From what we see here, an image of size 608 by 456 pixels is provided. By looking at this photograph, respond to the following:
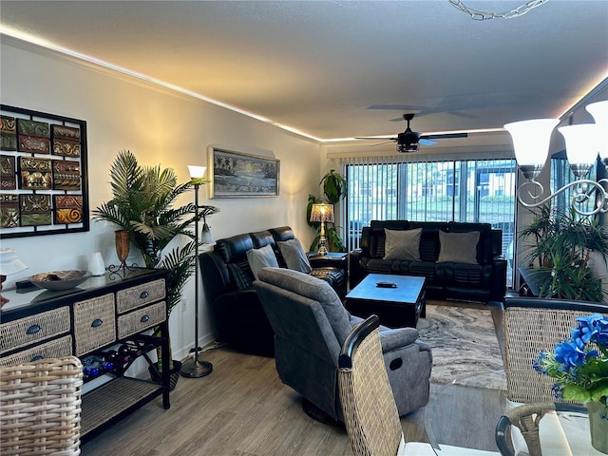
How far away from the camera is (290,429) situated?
2.66 meters

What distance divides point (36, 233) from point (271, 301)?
149 cm

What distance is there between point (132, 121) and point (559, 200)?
5.06 meters

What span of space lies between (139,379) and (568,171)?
4782 millimetres

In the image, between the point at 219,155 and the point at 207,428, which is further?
the point at 219,155

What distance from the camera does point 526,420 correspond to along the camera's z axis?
1663mm

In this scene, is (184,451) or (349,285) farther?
(349,285)

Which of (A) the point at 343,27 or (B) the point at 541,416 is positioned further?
(A) the point at 343,27

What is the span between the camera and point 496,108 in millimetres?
4625

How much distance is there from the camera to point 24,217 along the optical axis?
7.99ft

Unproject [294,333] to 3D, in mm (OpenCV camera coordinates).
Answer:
(-58, 680, 2660)

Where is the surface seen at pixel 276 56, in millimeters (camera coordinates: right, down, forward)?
(-183, -1156, 2795)

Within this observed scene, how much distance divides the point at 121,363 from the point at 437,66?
9.82 feet

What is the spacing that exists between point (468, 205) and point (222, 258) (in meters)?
4.40

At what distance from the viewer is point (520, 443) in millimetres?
1575

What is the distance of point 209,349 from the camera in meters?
4.05

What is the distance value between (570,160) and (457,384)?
46.0 inches

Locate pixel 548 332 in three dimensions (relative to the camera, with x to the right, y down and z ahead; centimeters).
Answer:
(125, 53, 212)

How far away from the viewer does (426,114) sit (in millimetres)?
4859

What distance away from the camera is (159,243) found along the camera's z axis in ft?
10.1

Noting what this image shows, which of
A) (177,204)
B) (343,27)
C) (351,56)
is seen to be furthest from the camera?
(177,204)

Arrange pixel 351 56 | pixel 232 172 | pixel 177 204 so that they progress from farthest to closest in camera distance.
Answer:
pixel 232 172 → pixel 177 204 → pixel 351 56

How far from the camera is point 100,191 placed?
2965 mm
